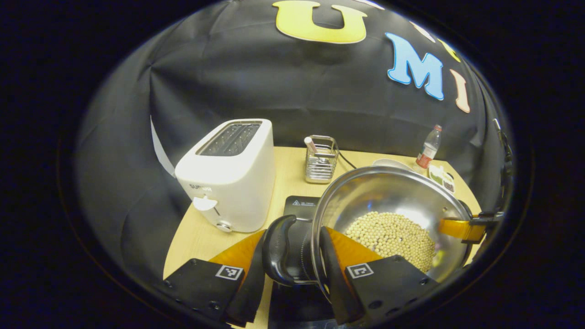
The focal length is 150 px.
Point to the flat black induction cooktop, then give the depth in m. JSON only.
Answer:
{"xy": [299, 203], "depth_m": 0.269}

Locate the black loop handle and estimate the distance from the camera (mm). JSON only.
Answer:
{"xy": [277, 250], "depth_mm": 96}

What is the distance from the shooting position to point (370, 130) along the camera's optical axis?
0.475 m

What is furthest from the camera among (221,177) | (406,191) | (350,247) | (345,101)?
(345,101)

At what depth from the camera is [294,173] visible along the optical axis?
1.398ft

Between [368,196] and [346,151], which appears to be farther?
[346,151]

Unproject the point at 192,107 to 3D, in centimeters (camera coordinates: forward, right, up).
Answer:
(40.0, -36.4, 24.4)

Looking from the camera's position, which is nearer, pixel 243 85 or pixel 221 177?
pixel 221 177

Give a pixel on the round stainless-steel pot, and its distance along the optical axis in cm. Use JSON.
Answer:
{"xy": [388, 196], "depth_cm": 21.2}

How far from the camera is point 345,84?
14.70 inches

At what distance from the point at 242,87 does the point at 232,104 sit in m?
0.073

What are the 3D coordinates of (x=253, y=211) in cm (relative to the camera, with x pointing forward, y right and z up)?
(22.7, -6.3, -8.6)

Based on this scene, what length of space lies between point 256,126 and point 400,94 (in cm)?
52.5

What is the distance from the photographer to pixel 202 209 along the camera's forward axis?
6.64 inches

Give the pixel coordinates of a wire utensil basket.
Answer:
[321,160]

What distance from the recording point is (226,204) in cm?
19.1

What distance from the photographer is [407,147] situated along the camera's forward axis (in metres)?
0.497

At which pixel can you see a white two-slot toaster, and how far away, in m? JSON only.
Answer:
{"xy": [228, 176], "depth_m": 0.170}

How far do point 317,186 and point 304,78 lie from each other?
14.51 inches

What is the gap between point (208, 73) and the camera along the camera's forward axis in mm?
331

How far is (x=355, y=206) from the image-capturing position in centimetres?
20.7

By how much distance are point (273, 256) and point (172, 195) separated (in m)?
0.612
